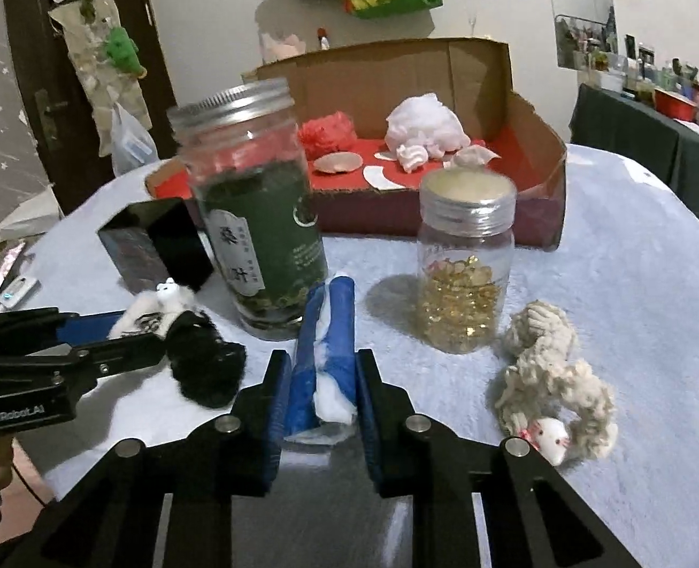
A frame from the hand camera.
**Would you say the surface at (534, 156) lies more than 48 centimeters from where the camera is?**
No

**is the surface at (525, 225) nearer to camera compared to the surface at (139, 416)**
No

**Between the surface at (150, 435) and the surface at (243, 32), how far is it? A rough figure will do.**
Around 152 centimeters

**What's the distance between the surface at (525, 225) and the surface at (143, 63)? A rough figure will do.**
Around 170 centimeters

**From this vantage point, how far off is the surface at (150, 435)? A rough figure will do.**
Around 13 centimeters

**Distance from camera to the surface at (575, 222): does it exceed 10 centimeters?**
Yes

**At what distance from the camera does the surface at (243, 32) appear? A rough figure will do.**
Around 106 centimeters

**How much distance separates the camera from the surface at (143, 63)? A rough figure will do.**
Around 106 centimeters

